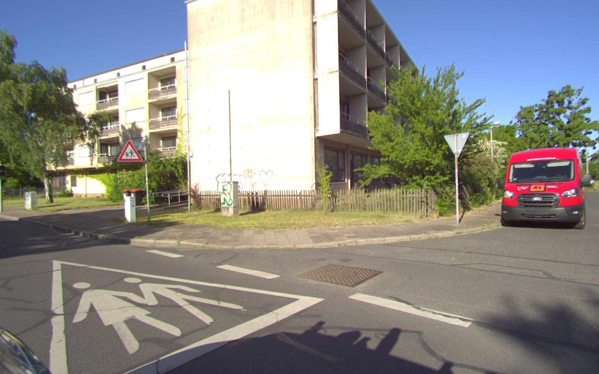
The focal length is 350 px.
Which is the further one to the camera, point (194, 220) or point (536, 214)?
point (194, 220)

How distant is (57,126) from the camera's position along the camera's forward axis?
76.4 feet

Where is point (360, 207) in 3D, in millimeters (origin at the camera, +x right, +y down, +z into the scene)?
(2331, 759, 13248)

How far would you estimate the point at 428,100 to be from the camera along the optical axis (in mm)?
11530

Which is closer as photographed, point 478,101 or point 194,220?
point 478,101

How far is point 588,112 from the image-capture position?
37513mm

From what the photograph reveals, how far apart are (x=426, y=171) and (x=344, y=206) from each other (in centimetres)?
398

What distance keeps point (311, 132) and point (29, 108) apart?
2126 cm

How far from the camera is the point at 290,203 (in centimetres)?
1751

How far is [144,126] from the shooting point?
33.0m

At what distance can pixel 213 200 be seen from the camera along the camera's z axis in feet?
54.8

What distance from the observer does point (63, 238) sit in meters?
11.2

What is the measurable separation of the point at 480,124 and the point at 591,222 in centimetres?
434

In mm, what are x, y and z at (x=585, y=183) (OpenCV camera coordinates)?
(8164, -110, 9943)

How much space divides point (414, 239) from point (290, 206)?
256 inches

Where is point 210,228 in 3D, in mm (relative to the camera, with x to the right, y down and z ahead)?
(-2825, 1303, 11069)

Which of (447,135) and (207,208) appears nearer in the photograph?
(447,135)

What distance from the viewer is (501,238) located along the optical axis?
8542 millimetres

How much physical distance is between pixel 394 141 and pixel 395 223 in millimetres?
3583

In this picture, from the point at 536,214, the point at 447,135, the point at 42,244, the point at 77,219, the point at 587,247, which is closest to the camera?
the point at 587,247

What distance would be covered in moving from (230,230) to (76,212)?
15000 mm

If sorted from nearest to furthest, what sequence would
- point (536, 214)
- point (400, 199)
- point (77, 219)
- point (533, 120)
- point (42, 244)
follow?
1. point (42, 244)
2. point (536, 214)
3. point (400, 199)
4. point (77, 219)
5. point (533, 120)

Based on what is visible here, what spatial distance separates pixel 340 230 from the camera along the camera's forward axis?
10049mm
